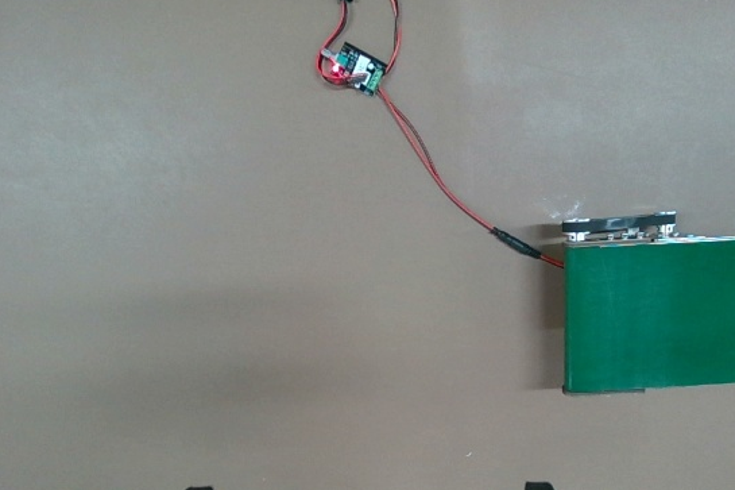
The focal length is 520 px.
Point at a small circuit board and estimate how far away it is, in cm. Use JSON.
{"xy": [362, 66], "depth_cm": 52.6}
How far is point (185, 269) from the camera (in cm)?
58.1
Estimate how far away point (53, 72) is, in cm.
53.8
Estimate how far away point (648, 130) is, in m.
0.546
